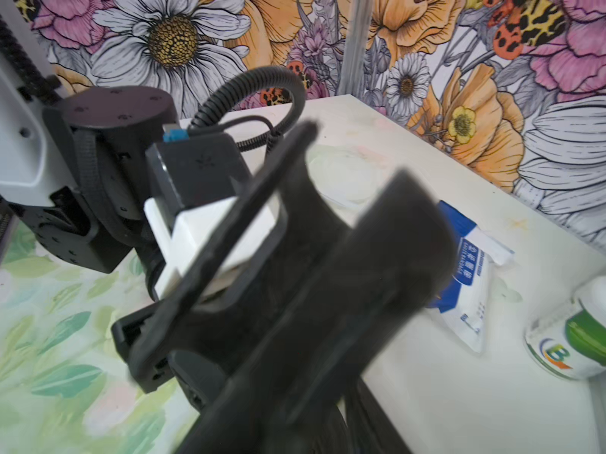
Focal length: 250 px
Give an estimate of the distance between the spot at pixel column 89, row 299 and the spot at pixel column 190, row 47. Give it in mm. Reply in plain English.
The spot at pixel column 190, row 47 lies at a distance from the spot at pixel column 89, row 299 of about 512 mm.
I'd like the distance from the camera to the spot at pixel column 524, row 130. Give it in mm. Reply in plain English.
In camera coordinates, the spot at pixel column 524, row 130 has a depth of 430 mm.
Is distance camera to the spot at pixel column 369, row 375 smaller than 110 mm?
no
Guess how far the spot at pixel column 97, row 326 is from the lens. Give it in mm. Reply in plain English.
The estimated depth of the spot at pixel column 97, row 326 from the camera is 236 mm.
distance from camera to the spot at pixel column 89, row 299 in mm? Reply in plain English.
The spot at pixel column 89, row 299 lies at roughly 255 mm from the camera.
I want to know how far the spot at pixel column 579, row 375 is from the camera. Give it in mm. Reply in plain English.
The camera's distance to the spot at pixel column 579, row 375 comes out to 227 mm.
Estimate the distance that separates the spot at pixel column 97, row 326 and the spot at pixel column 579, row 375. Give it in mm. Reply in plain English.
As the crow flies, the spot at pixel column 97, row 326 to the spot at pixel column 579, row 375 is 442 mm.
